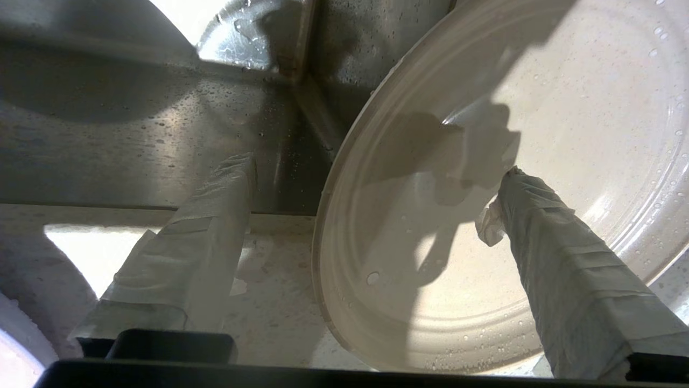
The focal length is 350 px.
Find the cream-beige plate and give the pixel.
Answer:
(539, 161)

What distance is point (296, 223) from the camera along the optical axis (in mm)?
158
